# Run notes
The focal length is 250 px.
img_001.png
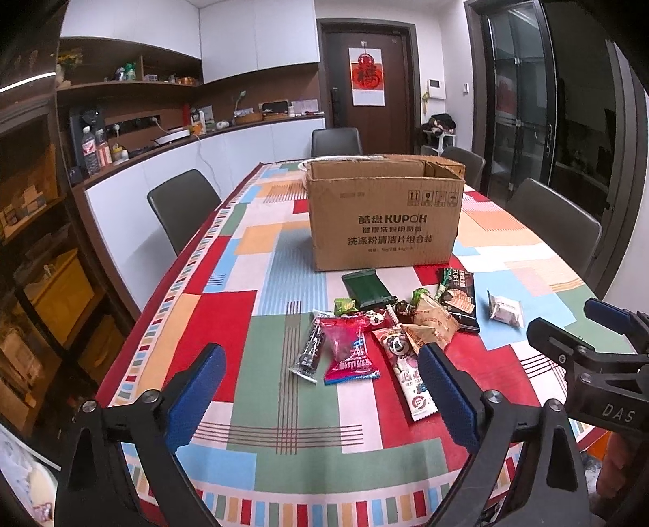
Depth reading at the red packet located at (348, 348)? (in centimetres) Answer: 24.5 cm.
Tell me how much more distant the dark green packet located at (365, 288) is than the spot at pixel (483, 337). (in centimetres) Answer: 8.2 cm.
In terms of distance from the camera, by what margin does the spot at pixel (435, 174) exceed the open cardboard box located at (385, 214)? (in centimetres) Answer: 6.0 cm.
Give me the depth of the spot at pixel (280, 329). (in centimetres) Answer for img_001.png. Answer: 30.6 cm.
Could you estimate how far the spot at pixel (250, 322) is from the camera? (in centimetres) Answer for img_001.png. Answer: 31.6 cm.
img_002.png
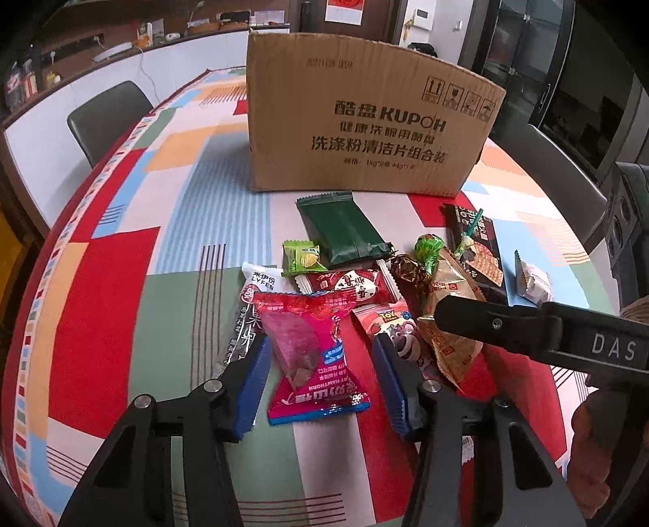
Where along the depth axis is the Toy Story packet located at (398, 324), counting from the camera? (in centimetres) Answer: 14.6 cm.
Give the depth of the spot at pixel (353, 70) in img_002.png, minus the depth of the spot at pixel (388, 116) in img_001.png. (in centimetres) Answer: -198.3 cm.
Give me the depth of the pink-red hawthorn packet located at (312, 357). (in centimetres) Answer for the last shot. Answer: 11.8 cm.
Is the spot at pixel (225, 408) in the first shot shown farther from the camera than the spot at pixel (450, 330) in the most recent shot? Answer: Yes.
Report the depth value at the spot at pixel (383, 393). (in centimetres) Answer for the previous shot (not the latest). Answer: 22.4 cm.
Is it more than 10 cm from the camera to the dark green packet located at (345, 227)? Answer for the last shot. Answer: Yes.
